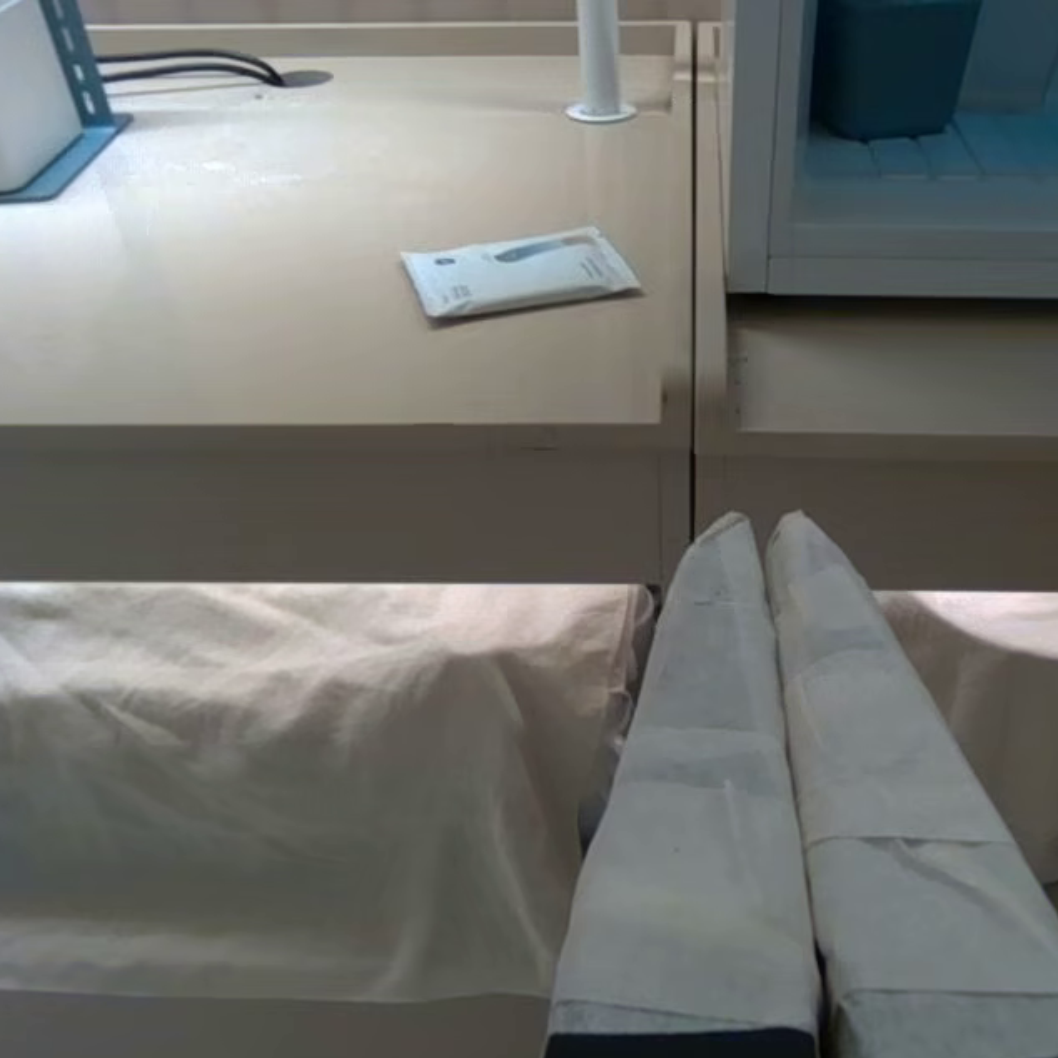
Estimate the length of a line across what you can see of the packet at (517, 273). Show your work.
True size ≈ 12.2 cm
Edges: (413, 288), (622, 258)
Apparent size = √((622 − 413)² + (288 − 258)²) = 211 px
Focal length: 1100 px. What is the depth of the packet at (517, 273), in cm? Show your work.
Depth = focal length × true size ÷ apparent size = 1100 × 12.2 ÷ 211 = 63.6 cm
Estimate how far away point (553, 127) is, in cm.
85.6
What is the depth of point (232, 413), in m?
0.520
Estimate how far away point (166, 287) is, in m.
0.633
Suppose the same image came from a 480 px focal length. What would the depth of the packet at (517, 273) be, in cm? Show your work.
Depth = focal length × true size ÷ apparent size = 480 × 12.2 ÷ 211 = 27.8 cm
